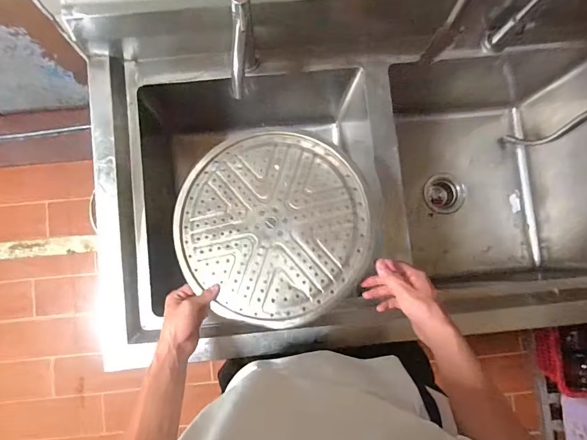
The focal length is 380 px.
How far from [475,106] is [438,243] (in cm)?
41.4

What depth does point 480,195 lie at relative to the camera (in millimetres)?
1050

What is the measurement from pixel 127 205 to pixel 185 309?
0.247 m

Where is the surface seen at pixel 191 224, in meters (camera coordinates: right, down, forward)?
(-0.174, 0.008, 0.630)

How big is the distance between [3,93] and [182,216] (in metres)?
1.049

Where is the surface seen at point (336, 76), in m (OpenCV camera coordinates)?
(0.113, -0.386, 1.044)

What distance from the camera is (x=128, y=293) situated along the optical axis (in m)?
0.664

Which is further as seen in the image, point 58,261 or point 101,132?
point 58,261

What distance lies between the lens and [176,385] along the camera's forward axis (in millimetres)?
532

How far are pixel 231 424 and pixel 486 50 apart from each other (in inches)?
31.86

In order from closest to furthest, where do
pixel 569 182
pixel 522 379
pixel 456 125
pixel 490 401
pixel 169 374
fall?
pixel 490 401
pixel 169 374
pixel 569 182
pixel 456 125
pixel 522 379

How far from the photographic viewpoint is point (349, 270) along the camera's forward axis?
23.59 inches

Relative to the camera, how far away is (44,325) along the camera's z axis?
131.3 centimetres

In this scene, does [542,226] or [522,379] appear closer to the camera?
[542,226]

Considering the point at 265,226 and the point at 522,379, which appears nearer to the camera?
the point at 265,226

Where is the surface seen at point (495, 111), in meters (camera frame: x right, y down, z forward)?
(0.549, -0.295, 1.077)

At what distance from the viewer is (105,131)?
679 mm

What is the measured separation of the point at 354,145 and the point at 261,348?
20.92 inches

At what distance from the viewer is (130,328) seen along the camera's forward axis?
0.656 m

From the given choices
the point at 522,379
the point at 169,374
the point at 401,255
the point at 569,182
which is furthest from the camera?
the point at 522,379

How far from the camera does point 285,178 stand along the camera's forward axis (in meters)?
0.631

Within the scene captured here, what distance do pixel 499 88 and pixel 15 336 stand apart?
5.678 ft

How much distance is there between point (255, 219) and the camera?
0.624 m
